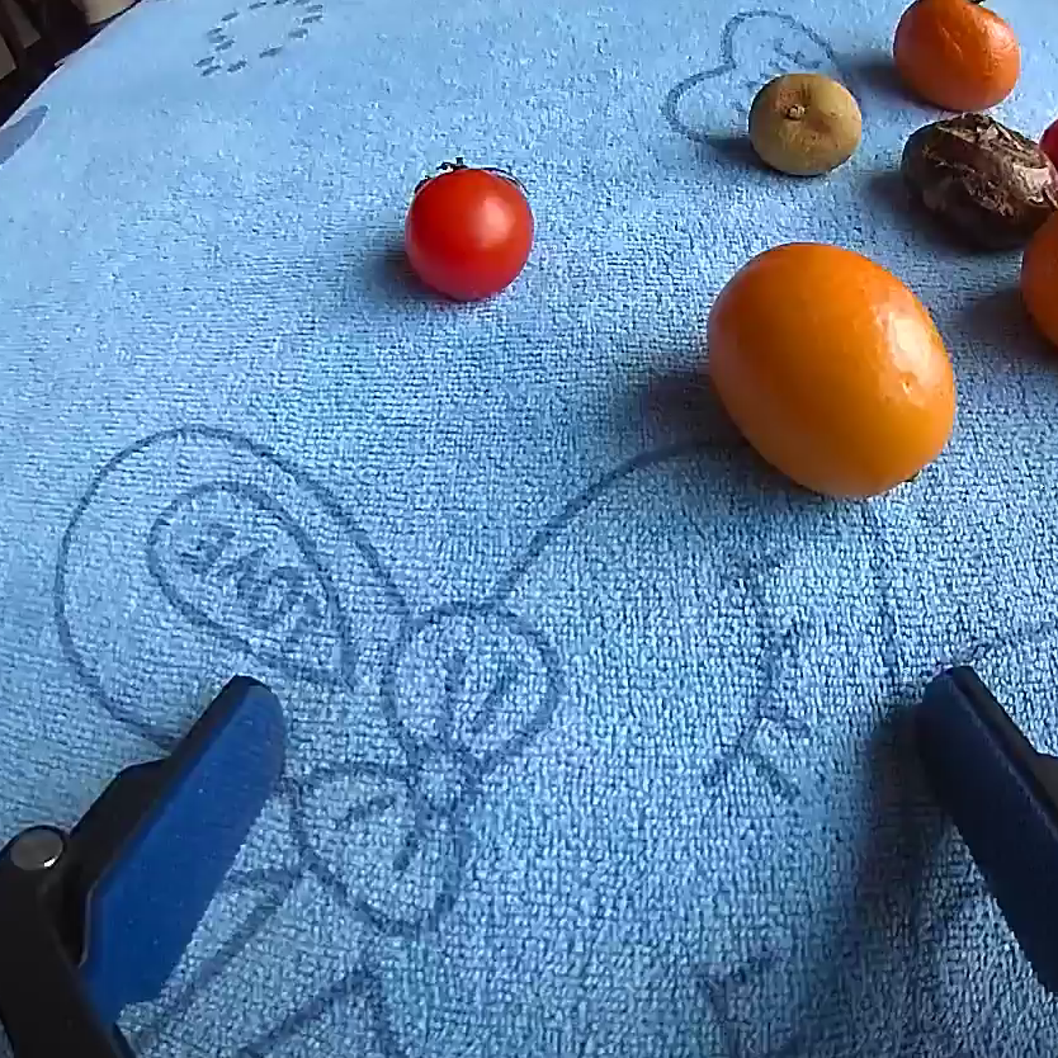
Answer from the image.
To guard the red tomato at pixel <470, 220> against a sideways collision with the oval orange fruit at pixel <830, 363>, on which side of the red tomato at pixel <470, 220> should a bumper go, right or left?
A) left
B) right
B)

If the oval orange fruit at pixel <830, 363> were nudged slightly to the left in the image, would the gap between it and the red tomato at pixel <470, 220> in the photo shrink?
A) no
B) yes
B)

